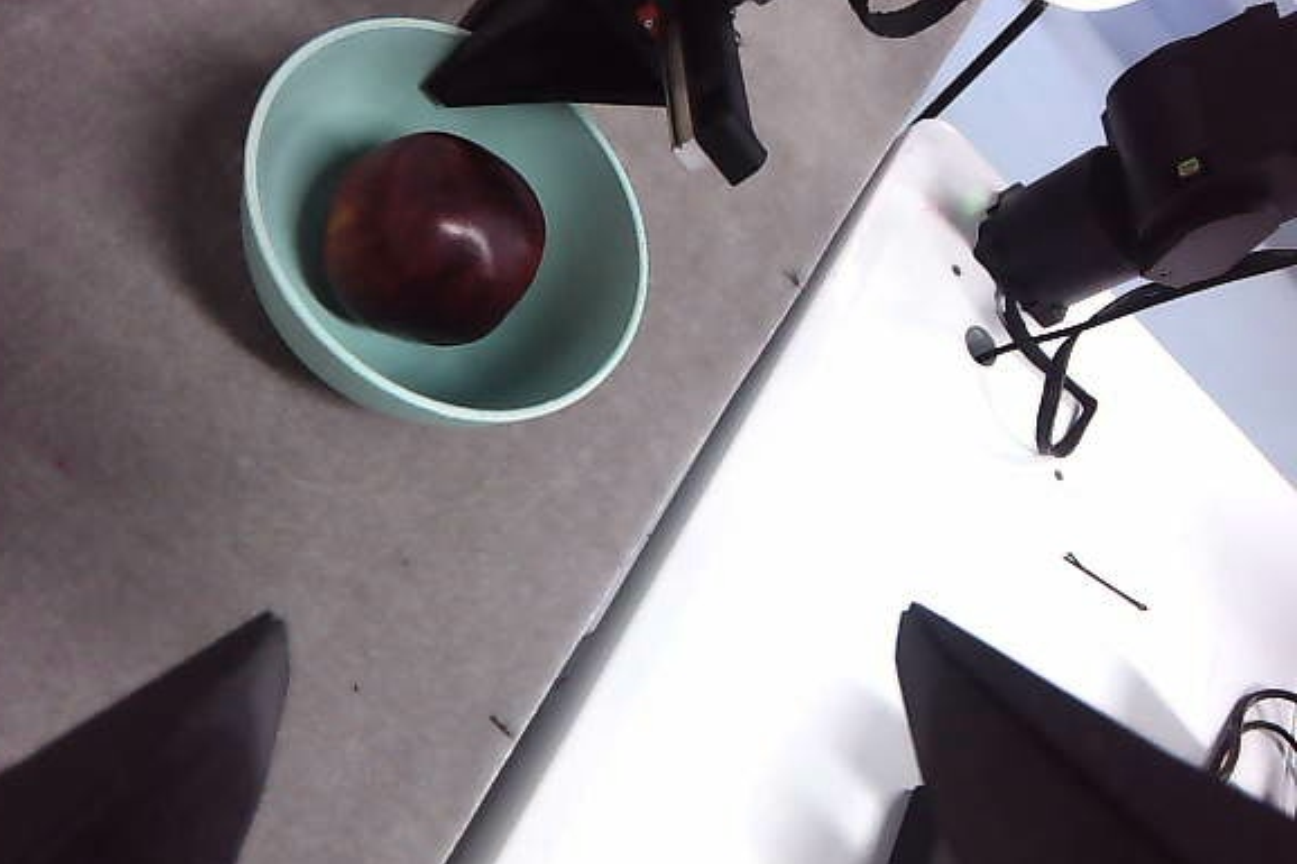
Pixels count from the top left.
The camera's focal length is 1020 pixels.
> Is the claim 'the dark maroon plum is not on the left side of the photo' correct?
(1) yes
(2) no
2
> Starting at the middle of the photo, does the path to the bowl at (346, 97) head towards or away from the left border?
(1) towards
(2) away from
1
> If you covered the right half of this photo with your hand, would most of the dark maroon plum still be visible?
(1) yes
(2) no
1
